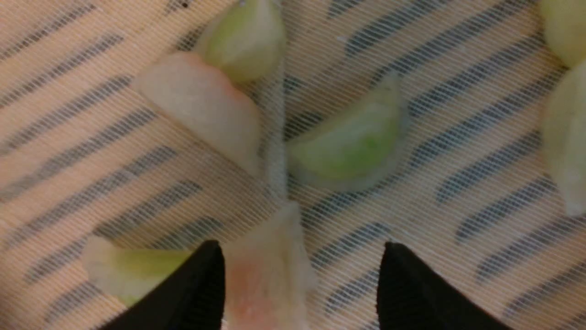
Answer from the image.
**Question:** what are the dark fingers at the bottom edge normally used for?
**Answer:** gripping and picking things up

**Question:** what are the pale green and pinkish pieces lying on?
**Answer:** a light cloth-like surface with dark dashed stripes

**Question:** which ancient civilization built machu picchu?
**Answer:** the inca built machu picchu in the 15th century.

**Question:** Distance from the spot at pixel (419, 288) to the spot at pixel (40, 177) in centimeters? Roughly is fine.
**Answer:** ~12 cm

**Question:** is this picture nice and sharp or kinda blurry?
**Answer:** it's pretty blurry, with soft edges all over.

